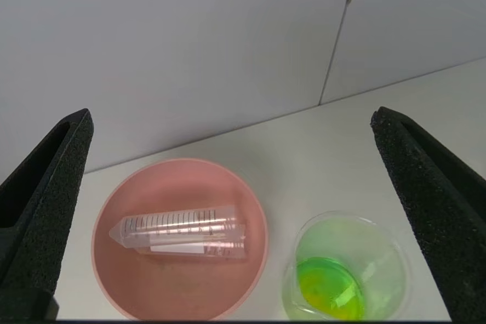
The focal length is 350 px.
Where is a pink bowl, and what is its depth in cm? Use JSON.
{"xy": [179, 293], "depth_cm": 32.9}
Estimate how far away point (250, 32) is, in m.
0.336
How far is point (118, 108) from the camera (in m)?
0.360
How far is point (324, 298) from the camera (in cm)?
32.5
